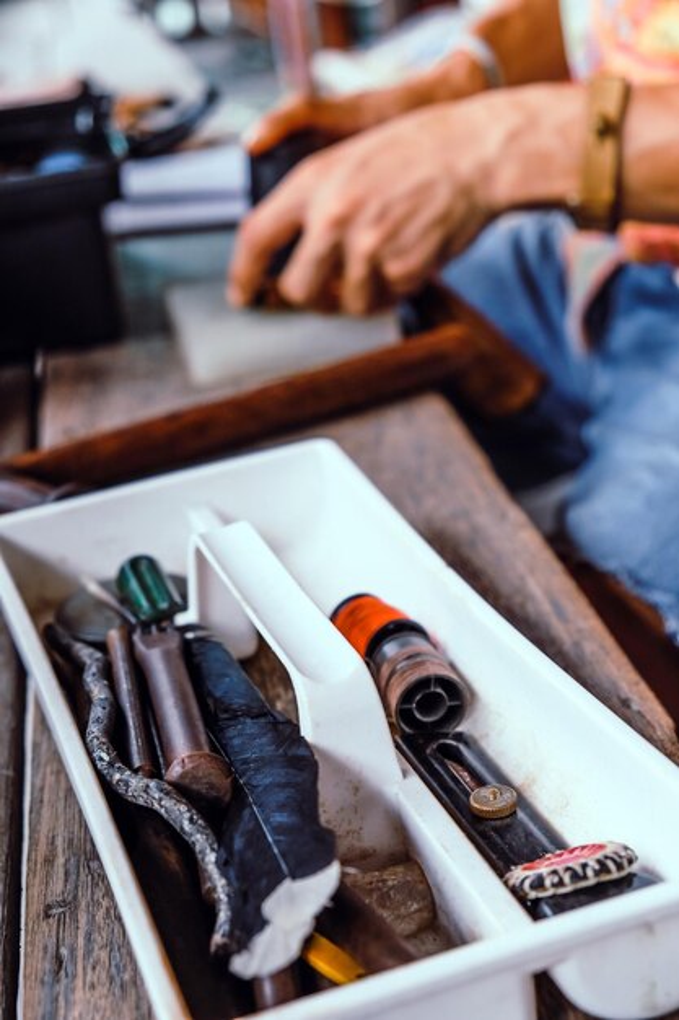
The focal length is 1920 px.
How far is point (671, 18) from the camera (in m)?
0.99
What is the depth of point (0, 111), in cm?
105.5
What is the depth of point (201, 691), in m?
0.65
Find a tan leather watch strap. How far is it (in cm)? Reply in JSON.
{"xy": [601, 155], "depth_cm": 92.2}
